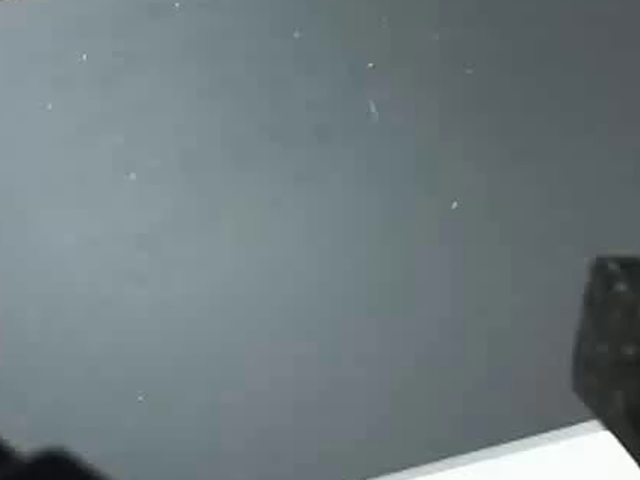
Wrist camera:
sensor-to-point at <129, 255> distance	74.4 centimeters
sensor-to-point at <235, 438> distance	84.2 centimeters
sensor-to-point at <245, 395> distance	82.9 centimeters
